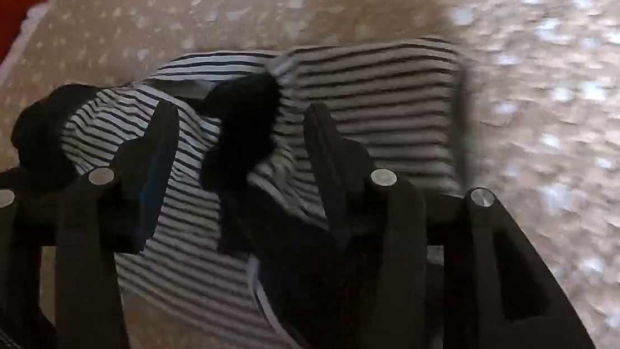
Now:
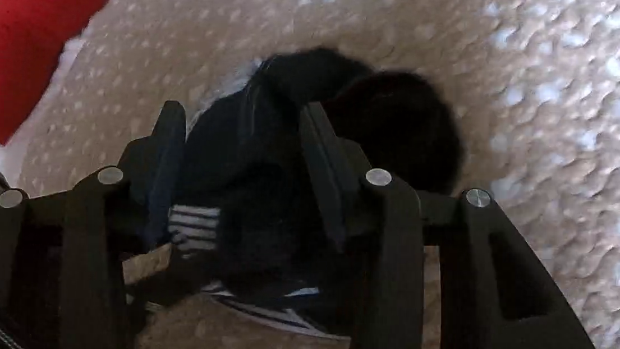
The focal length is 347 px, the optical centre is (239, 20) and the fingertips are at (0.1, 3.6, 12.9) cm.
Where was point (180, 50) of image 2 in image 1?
[160, 20]
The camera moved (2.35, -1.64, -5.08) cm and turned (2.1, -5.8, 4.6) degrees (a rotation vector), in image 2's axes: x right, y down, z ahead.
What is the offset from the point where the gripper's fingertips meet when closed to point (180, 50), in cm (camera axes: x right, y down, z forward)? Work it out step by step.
In image 1: (160, 20)
Lens distortion: too large to triangulate
Depth ~ 38.7 cm
Right of the camera = (x - centre x) * depth / focal length = (180 - 239) * 38.7 / 347 = -6.6 cm
Down from the camera = (y - centre y) * depth / focal length = (50 - 20) * 38.7 / 347 = 3.3 cm
Offset = (right, down, depth) - fingertips = (-6.6, 3.3, 38.7) - (0.1, 3.6, 12.9) = (-6.7, -0.3, 25.8) cm
Between the fingers? no
